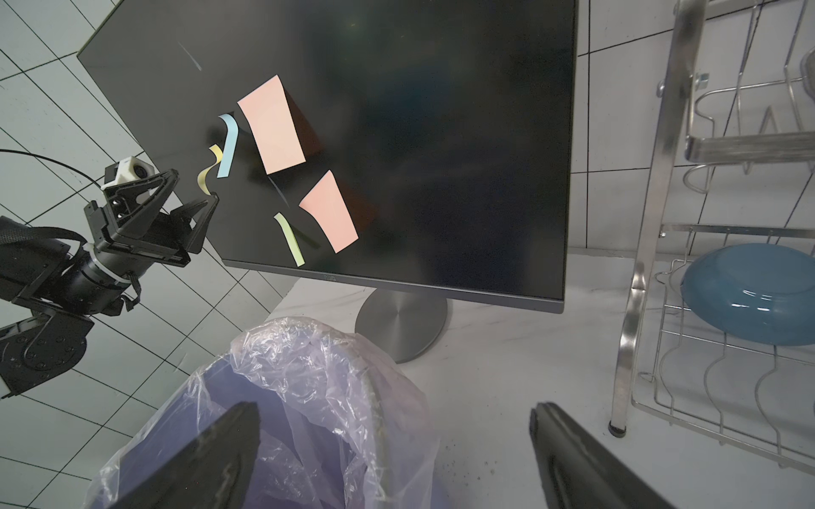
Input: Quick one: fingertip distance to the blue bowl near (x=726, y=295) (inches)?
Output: 16.1
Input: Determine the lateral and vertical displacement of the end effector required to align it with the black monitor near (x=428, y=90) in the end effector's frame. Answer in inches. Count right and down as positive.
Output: [0.9, -3.7]
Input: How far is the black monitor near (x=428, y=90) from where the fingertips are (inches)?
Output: 8.3
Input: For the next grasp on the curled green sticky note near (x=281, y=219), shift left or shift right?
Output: left
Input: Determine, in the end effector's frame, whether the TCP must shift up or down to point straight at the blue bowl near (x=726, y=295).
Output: down
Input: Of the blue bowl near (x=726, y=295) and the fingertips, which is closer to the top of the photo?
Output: the blue bowl near (x=726, y=295)
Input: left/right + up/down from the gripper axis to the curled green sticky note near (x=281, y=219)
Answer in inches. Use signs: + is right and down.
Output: [-6.6, 2.1]
